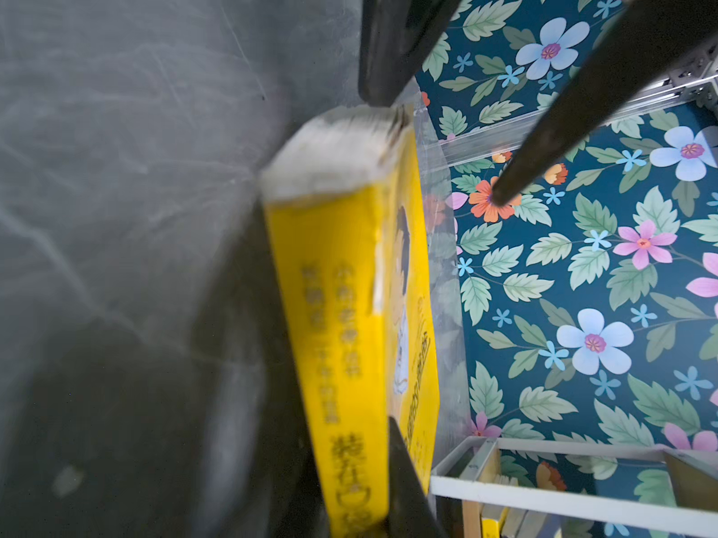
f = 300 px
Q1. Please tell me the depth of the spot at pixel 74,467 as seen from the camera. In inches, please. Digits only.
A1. 2.3

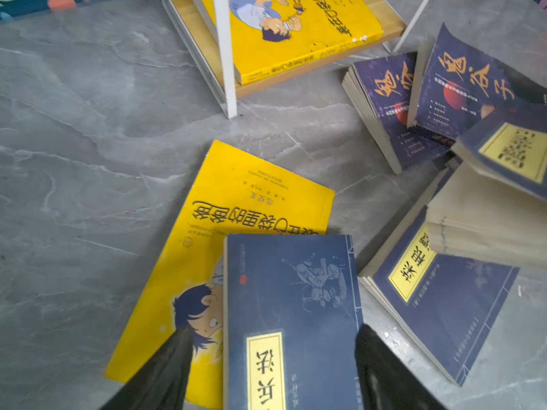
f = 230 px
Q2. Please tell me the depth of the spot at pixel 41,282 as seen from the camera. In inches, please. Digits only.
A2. 8.2

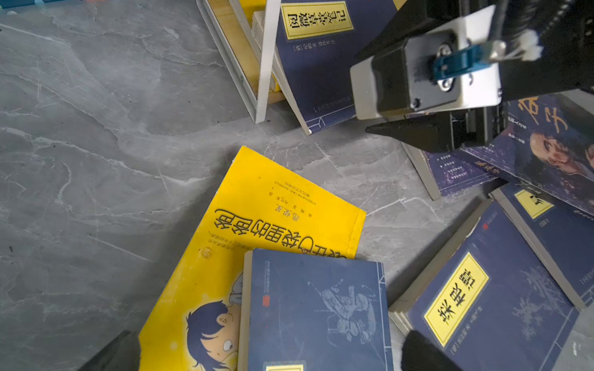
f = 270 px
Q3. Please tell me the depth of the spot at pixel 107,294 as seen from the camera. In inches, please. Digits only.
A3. 8.3

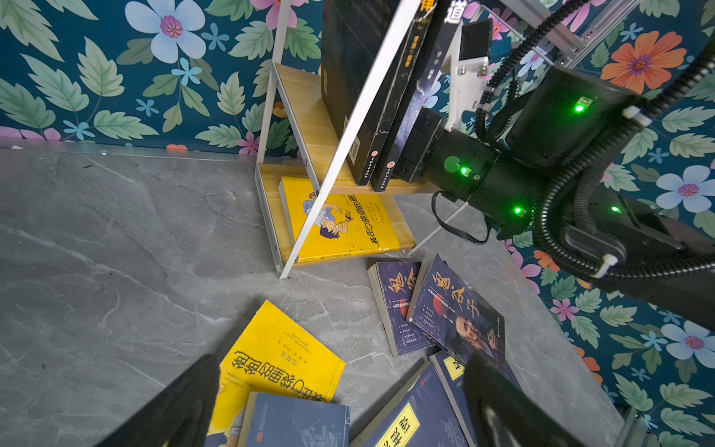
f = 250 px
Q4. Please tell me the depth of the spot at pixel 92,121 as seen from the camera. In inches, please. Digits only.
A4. 14.9

